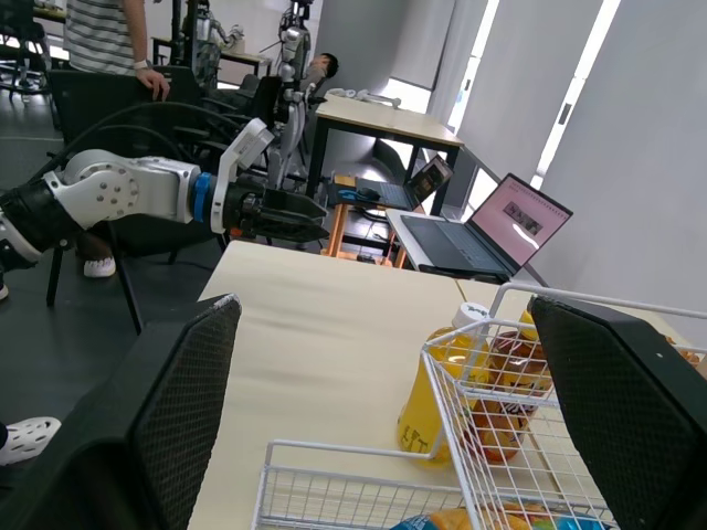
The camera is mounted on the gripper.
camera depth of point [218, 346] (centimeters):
8.7
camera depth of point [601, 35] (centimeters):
123.1
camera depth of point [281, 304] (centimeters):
58.2
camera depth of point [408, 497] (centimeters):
36.1
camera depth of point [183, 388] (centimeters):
6.9
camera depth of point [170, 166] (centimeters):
44.7
